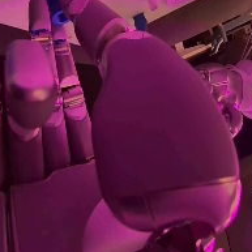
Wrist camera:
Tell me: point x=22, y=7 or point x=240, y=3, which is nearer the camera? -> point x=22, y=7
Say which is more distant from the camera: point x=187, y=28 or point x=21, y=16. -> point x=187, y=28
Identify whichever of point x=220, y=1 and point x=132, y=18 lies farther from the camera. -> point x=220, y=1
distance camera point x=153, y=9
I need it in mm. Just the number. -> 205
